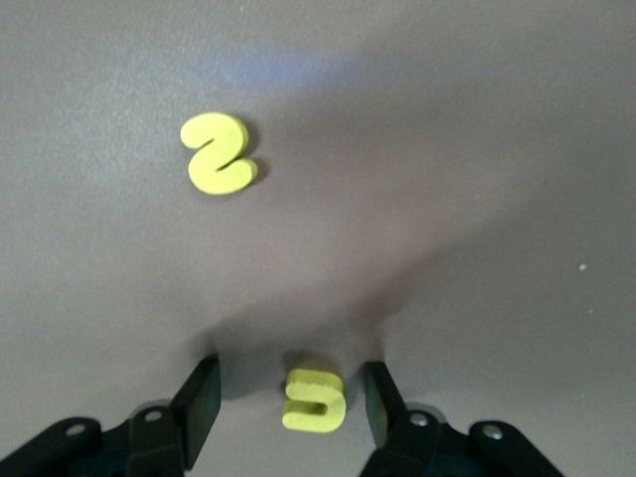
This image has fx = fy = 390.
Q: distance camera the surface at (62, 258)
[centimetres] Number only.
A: 14.0
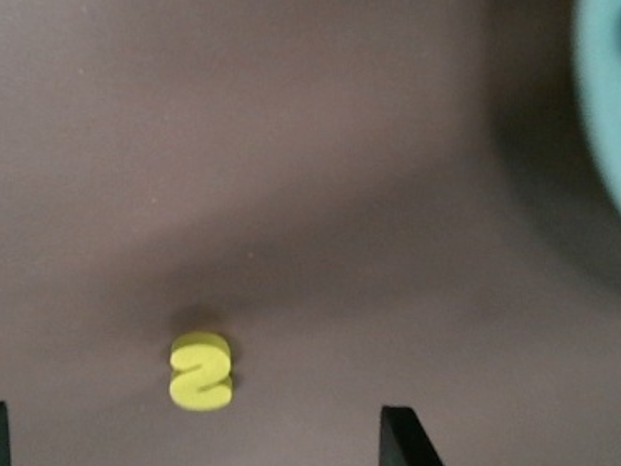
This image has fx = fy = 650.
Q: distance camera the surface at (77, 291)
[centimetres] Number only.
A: 19.6
